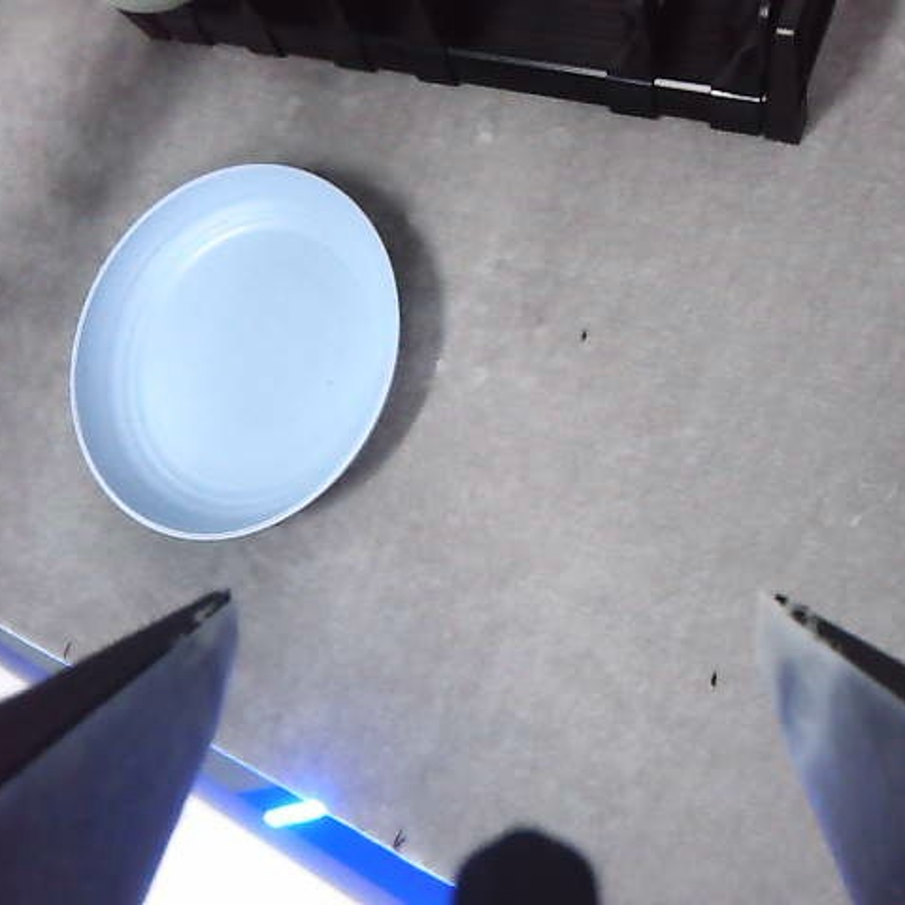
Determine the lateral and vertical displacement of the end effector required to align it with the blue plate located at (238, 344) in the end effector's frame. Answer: 5.9 inches left, 1.7 inches down
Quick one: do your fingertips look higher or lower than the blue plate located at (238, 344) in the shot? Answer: lower
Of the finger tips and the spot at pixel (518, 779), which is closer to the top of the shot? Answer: the finger tips
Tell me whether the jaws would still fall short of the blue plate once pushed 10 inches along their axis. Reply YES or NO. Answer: YES
